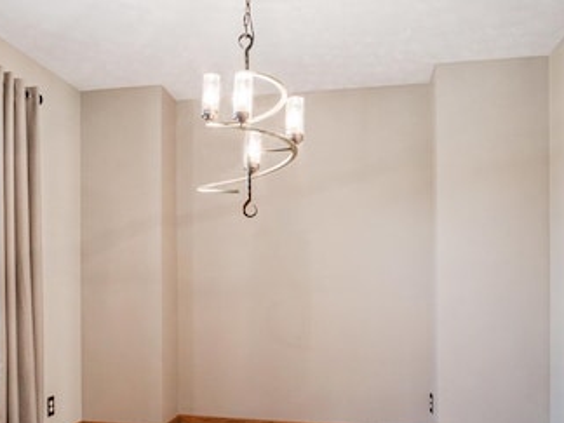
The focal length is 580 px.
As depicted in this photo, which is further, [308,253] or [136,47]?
[308,253]

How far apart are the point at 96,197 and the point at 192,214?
84 centimetres

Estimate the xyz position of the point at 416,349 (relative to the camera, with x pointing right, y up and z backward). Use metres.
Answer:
(1.06, -1.11, -4.68)

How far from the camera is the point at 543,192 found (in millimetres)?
4305

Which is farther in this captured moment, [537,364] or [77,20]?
[537,364]

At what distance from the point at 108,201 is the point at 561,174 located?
129 inches

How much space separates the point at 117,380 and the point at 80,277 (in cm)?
91

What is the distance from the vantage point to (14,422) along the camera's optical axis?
3.23 m

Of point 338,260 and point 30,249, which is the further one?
point 338,260

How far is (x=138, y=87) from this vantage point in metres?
4.74

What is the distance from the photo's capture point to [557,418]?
3996 mm

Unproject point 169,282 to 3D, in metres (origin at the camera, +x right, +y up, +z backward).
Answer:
(-0.95, -0.60, -4.74)

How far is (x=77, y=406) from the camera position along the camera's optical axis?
442 cm

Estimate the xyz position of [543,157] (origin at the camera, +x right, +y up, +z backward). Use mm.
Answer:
(1787, 350, -4350)

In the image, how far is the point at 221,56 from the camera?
4.13 meters

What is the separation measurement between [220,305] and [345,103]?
1.98 metres

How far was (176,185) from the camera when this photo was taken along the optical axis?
5.02 meters

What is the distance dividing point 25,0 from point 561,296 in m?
3.76

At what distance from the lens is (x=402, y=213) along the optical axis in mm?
4810

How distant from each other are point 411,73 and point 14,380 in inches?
141

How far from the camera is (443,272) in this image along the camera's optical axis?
14.3ft
